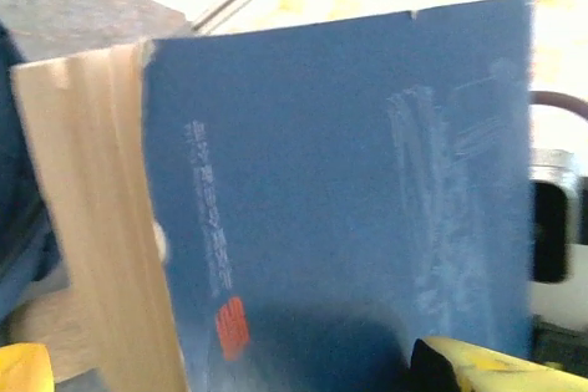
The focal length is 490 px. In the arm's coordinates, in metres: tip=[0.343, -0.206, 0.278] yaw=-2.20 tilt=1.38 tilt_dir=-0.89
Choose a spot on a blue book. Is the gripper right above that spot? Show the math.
Blue book: pixel (336, 163)
Spot straight below the gripper: (230, 364)
Error right in the picture ≈ -0.017 m (measured parallel to the ground, though from here the point appears right of the landing spot)
Error up in the picture ≈ 0.016 m
Picture right, in the arm's axes = (cos(yaw), sin(yaw)) = (cos(-2.20), sin(-2.20)) = (-0.589, -0.808)
Picture up, in the arm's axes = (-sin(yaw), cos(yaw)) = (0.808, -0.589)
Move = error right × picture right + error up × picture up = -0.017 × (-0.589, -0.808) + 0.016 × (0.808, -0.589) = (0.023, 0.004) m
Target = tip + move = (0.343, -0.206) + (0.023, 0.004) = (0.366, -0.202) m
Length of the move = √(0.023² + 0.004²) = 0.023 m
Lined up (within 0.02 m)? 0.023 ≥ 0.02, so no
